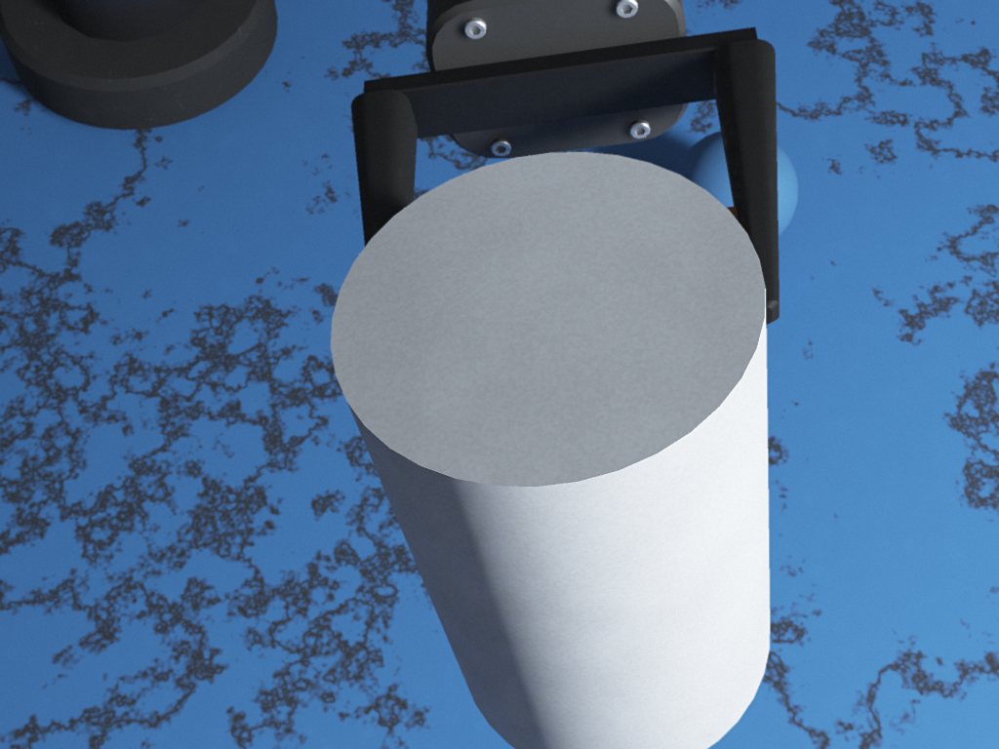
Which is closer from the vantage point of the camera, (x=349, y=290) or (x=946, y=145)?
(x=349, y=290)

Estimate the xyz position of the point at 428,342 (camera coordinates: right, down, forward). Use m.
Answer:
(-0.010, -0.005, 0.197)

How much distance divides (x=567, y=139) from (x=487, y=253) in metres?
0.126

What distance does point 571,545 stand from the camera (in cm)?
19.0

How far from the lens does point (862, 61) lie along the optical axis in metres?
0.683

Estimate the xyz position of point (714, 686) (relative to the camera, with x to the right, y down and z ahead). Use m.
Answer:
(0.039, 0.057, 0.242)

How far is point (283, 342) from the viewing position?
591 mm

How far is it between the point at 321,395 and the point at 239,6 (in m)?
0.210

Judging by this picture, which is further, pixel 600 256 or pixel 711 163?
pixel 711 163

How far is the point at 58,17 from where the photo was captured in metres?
0.647

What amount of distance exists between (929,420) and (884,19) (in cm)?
24.3

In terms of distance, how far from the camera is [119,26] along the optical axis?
63.0 centimetres

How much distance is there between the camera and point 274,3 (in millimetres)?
680

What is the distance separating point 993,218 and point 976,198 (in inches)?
0.54

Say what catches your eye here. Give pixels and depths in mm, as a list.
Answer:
- mug (575, 442): 182 mm

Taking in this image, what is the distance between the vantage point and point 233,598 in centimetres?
52.8

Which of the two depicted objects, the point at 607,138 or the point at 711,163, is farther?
the point at 711,163

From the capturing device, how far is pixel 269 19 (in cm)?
66.7
